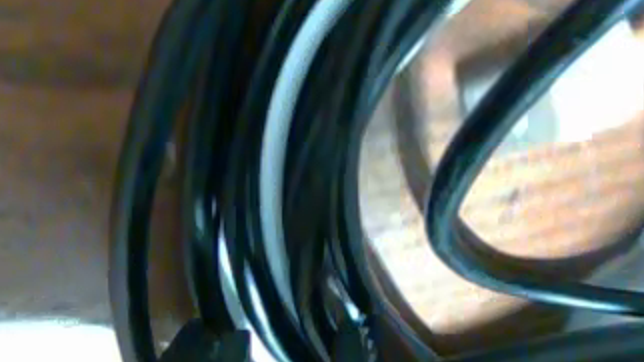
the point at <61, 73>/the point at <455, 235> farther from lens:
The point at <455, 235>.
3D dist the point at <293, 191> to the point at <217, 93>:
1.7 centimetres.
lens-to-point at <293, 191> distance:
8.5 centimetres.
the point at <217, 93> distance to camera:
7.8 centimetres.
